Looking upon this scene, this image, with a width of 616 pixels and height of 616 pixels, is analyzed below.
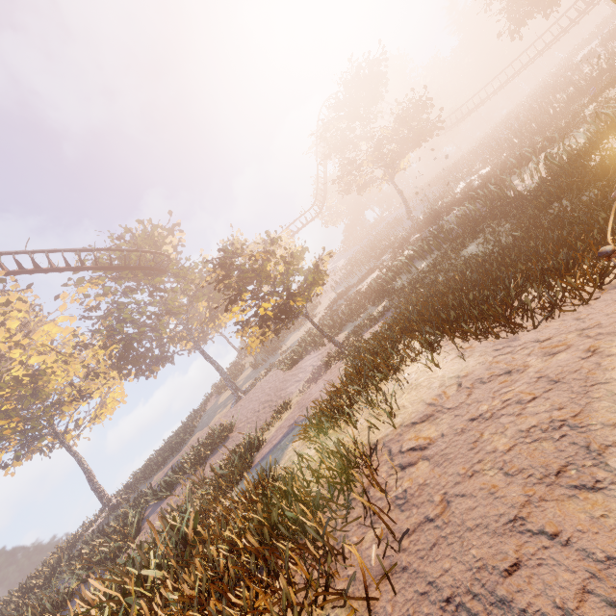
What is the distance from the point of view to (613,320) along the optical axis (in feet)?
11.0

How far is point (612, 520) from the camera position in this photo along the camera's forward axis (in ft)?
5.40

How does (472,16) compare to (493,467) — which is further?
(472,16)

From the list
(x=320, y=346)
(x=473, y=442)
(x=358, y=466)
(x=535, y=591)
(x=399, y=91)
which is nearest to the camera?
(x=535, y=591)

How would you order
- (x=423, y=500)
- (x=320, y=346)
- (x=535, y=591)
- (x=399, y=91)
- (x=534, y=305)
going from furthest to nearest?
(x=399, y=91), (x=320, y=346), (x=534, y=305), (x=423, y=500), (x=535, y=591)

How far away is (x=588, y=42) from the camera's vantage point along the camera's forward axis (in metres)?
44.6

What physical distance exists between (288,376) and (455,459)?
17.1m

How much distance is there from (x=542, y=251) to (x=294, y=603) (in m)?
7.44

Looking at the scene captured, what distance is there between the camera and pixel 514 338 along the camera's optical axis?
4414mm

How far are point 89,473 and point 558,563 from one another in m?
37.0

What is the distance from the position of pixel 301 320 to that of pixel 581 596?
34511mm

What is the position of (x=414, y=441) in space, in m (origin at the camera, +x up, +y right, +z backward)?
(-1.53, 1.22, -3.54)

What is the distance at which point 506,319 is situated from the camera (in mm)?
4461

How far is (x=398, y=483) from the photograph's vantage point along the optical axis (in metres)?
3.06

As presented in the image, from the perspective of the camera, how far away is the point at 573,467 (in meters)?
2.00

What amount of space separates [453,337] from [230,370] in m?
41.4

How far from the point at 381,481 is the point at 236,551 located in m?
2.36

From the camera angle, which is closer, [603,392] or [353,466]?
[603,392]

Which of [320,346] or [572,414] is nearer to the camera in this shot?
[572,414]

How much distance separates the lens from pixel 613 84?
1662 cm

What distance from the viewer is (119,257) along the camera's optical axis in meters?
27.3

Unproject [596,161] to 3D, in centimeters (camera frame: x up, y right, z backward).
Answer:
(408, 802, -857)

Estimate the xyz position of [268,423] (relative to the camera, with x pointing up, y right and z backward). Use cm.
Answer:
(-559, -193, -1485)
